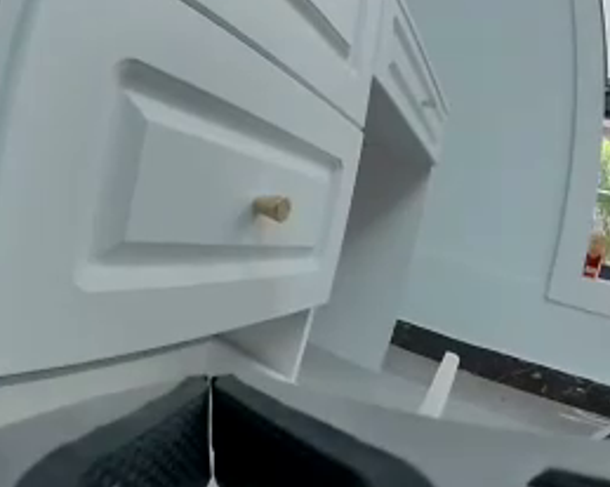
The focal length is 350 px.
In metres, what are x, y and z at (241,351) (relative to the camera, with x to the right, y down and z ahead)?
(-0.085, 0.155, 0.495)

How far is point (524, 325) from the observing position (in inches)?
44.47

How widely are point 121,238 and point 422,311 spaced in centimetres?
123.1

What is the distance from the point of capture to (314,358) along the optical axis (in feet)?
3.39

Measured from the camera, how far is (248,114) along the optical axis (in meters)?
0.24

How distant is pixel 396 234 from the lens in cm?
100.8

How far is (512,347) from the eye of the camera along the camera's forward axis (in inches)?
45.12

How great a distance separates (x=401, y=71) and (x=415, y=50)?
3.51 inches

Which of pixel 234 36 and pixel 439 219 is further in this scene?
pixel 439 219

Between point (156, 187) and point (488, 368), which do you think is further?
point (488, 368)

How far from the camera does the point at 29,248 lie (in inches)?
5.04

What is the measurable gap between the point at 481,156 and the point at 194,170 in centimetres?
118.1

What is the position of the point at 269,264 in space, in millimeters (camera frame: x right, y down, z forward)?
(-31, 19, 324)

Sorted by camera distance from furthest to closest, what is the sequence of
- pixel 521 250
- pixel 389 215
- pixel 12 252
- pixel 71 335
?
pixel 521 250, pixel 389 215, pixel 71 335, pixel 12 252

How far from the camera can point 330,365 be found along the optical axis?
1018 millimetres

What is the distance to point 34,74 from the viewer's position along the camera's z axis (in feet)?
0.36

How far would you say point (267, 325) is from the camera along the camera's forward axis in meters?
0.48

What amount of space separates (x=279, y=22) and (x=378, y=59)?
23.2 centimetres

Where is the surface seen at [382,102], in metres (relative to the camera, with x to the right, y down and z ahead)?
(0.123, -0.209, 0.525)

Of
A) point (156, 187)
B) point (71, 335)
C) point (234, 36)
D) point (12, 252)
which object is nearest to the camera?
point (12, 252)

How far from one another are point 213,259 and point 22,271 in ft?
0.46

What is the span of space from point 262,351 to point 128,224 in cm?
35.3
